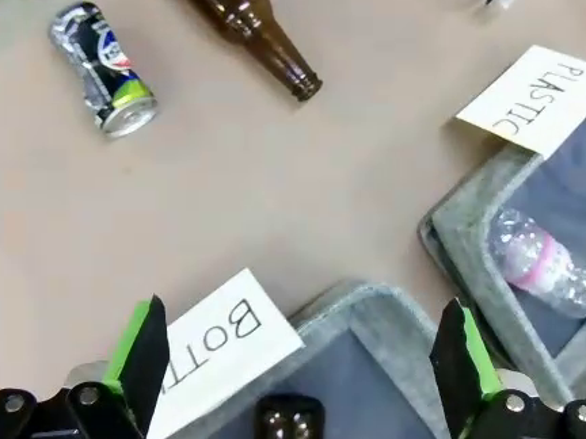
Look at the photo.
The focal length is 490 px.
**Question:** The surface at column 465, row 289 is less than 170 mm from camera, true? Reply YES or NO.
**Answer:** NO

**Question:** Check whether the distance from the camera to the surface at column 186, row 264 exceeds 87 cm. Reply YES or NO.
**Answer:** NO

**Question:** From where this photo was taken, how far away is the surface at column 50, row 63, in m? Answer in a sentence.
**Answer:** The surface at column 50, row 63 sits 0.396 m from the camera.

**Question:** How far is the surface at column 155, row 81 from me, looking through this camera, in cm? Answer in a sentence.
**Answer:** The camera sees the surface at column 155, row 81 at a depth of 40.7 cm.

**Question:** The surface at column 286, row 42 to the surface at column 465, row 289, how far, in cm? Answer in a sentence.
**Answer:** Going straight from the surface at column 286, row 42 to the surface at column 465, row 289 covers 25.7 cm.

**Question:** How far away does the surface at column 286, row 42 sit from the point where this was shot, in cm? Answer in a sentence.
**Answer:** The surface at column 286, row 42 lies at roughly 38.7 cm from the camera.

